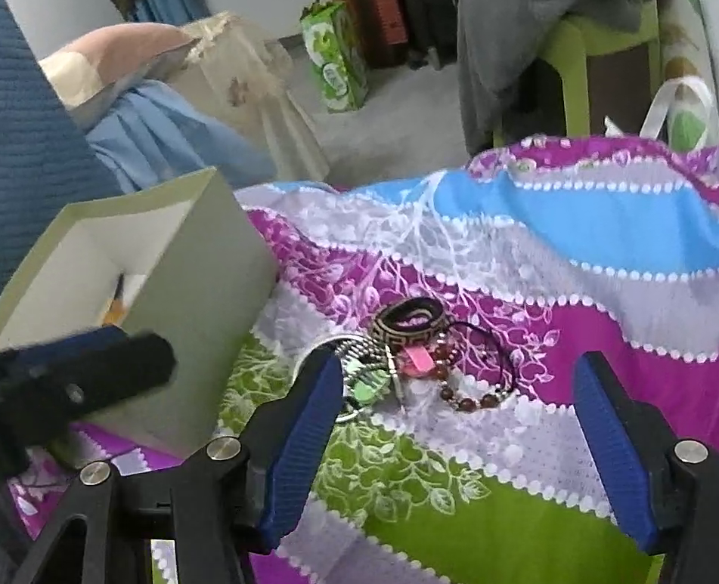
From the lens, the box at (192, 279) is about 29 cm away.
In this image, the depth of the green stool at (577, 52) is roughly 53 cm.
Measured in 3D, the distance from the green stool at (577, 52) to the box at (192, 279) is 57 cm.
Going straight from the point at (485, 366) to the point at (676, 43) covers 67 cm.
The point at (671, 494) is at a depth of 6 cm.
